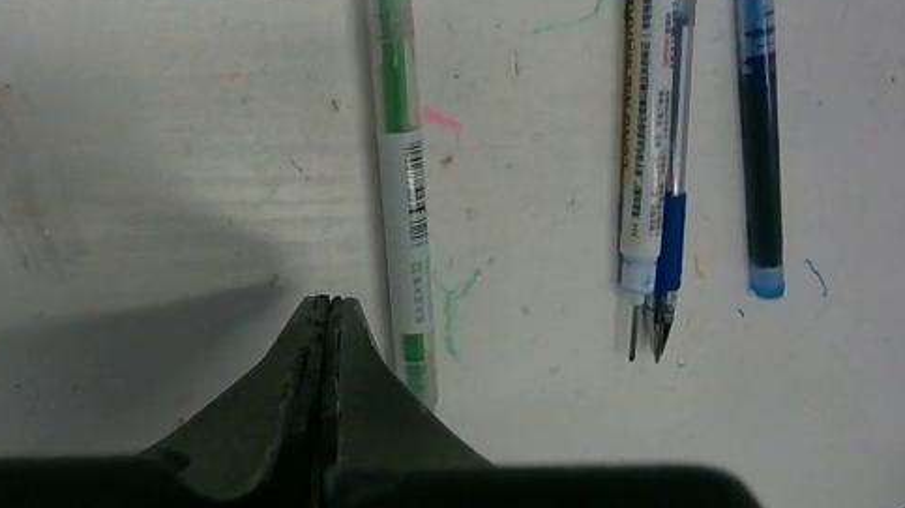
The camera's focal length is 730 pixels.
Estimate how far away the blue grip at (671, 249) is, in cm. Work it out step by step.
True size: about 2.8 cm
Opposite edges: (667, 290), (677, 195)
Size in the image = sqrt((677 - 667)^2 + (290 - 195)^2) = 96 px
Distance = focal length * true size / size in the image = 730 * 2.8 / 96 = 21.3 cm
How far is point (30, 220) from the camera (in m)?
0.13
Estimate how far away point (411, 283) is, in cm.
17.4
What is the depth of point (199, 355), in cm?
15.3
